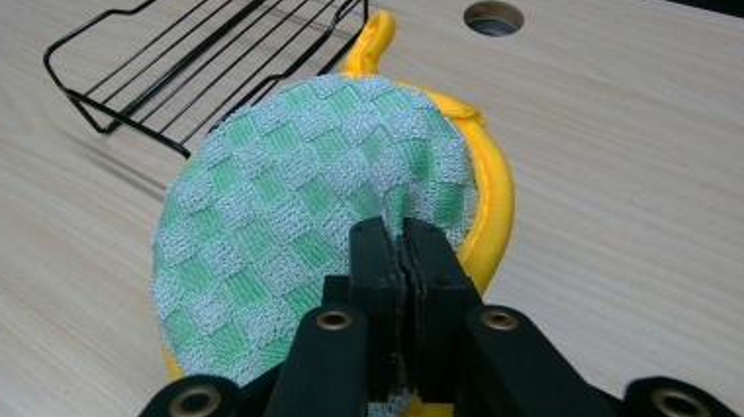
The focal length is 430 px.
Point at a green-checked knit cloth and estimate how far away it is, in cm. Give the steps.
Position in the image: (343, 153)
Edge pixels: (157, 302), (443, 117)
Size in the image = sqrt((443 - 157)**2 + (302 - 117)**2) = 341 px
True size ~ 10.3 cm
Distance = focal length * true size / size in the image = 430 * 10.3 / 341 = 13.0 cm
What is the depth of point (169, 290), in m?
0.13
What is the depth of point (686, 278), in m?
0.23
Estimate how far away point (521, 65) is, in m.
0.32
